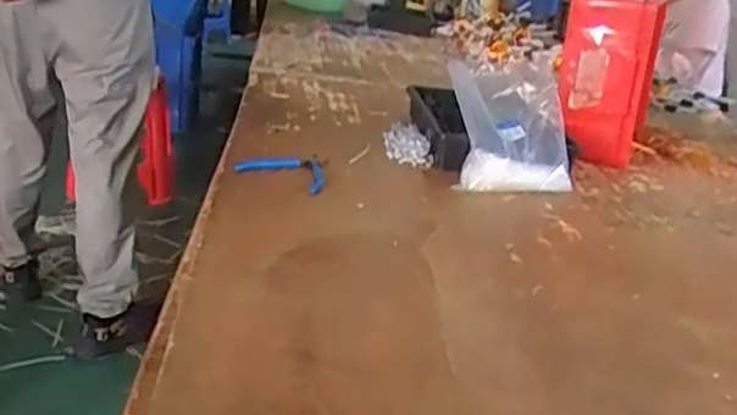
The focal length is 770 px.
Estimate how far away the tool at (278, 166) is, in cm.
112.9
